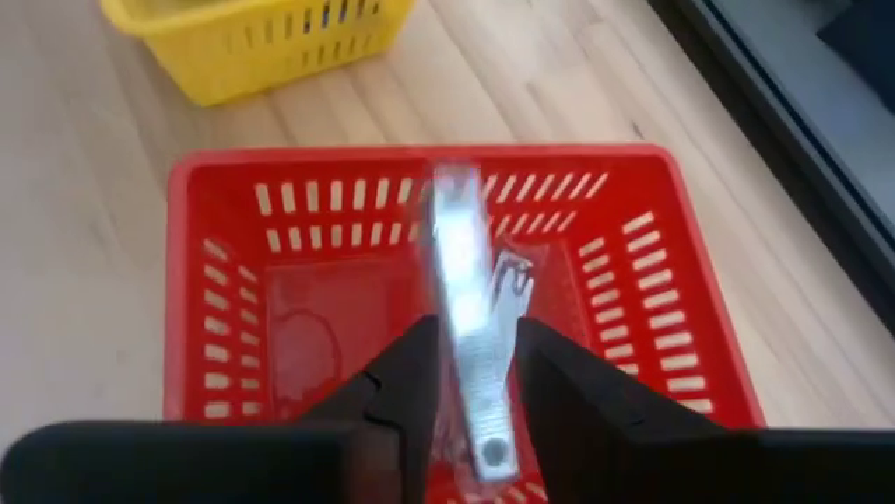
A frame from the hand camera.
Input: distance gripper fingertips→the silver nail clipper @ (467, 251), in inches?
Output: about 0.9 inches
